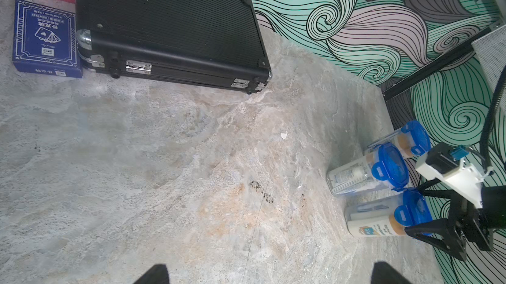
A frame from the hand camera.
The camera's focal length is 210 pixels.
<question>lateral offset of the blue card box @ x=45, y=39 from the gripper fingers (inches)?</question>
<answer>left: 11.5 in</answer>
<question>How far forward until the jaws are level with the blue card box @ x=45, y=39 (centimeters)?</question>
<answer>24.0 cm</answer>
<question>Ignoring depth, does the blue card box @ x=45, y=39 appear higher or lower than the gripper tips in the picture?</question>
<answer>higher</answer>
